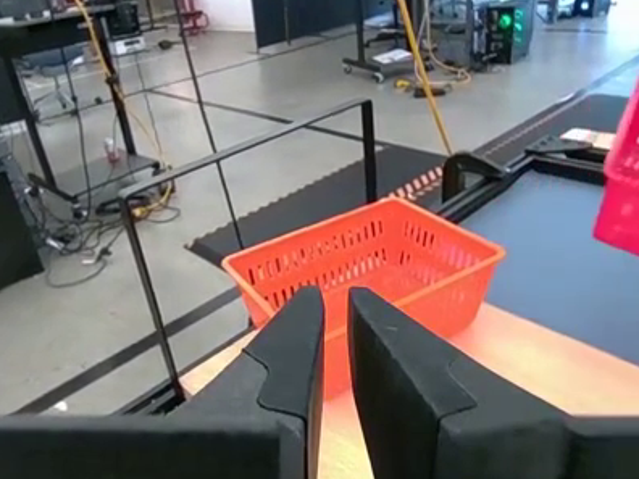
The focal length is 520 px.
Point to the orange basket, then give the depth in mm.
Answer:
(365, 260), 411 mm

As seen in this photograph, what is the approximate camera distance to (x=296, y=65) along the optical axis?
4.817 meters

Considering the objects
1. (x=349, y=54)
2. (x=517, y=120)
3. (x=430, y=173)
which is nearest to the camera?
(x=430, y=173)

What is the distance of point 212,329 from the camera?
1.740m

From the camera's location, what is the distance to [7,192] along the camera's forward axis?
1963 mm

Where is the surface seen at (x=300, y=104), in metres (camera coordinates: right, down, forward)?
(-0.142, -0.988, 3.779)

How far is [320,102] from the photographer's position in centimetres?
377.5

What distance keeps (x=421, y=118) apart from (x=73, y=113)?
8.130 ft

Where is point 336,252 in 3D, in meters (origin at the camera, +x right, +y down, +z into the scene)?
(0.012, 0.009, 0.395)

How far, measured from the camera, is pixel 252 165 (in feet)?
9.717

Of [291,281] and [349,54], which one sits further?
[349,54]

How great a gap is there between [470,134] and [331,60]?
226.9 cm

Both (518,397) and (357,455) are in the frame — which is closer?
(518,397)

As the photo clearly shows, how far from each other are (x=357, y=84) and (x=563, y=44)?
1969mm

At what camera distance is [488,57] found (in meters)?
4.125

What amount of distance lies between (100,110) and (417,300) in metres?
3.920

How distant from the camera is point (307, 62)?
4895mm

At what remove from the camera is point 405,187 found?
248.5 cm
